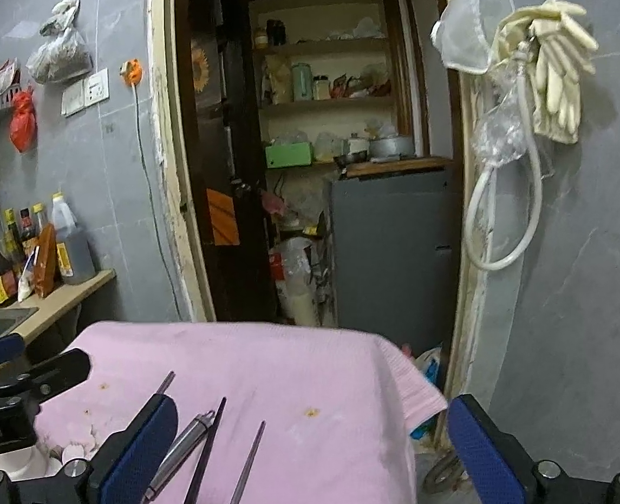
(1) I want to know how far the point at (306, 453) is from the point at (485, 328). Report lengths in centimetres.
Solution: 69.6 cm.
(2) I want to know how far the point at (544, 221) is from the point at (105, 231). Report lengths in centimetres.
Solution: 106.0 cm.
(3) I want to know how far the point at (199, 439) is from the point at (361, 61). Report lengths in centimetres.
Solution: 210.5 cm.
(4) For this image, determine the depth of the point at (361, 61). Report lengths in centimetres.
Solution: 180.7 cm.
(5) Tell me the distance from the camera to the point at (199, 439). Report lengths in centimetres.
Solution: 26.0 cm.
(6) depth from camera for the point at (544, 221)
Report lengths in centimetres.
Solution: 58.0 cm.
